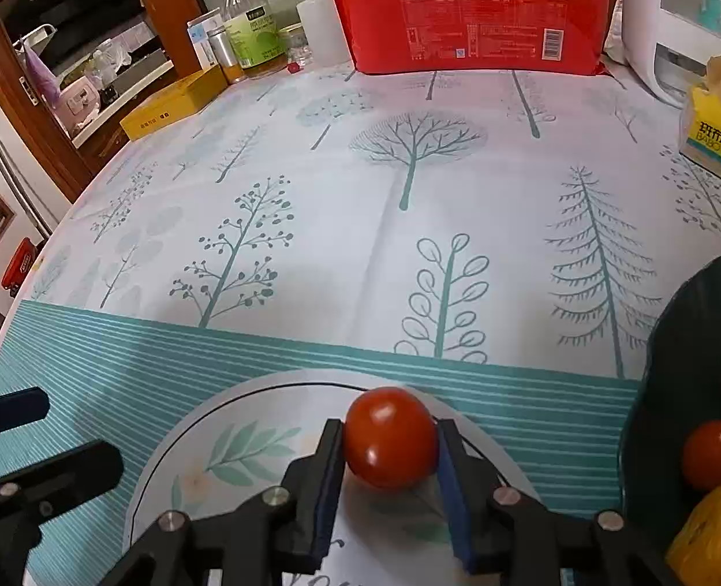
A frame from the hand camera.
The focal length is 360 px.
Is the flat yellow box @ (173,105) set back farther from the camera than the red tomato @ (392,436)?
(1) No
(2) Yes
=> 2
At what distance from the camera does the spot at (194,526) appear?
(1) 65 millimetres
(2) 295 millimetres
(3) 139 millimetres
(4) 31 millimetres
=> 1
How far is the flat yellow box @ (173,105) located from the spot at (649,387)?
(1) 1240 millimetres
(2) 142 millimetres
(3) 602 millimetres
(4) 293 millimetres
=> 3
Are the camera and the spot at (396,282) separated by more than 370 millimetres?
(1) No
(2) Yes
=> 1
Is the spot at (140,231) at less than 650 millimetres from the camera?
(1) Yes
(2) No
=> 1
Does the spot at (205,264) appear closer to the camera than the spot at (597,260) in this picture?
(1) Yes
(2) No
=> 2
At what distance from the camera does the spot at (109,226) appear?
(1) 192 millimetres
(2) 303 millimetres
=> 2
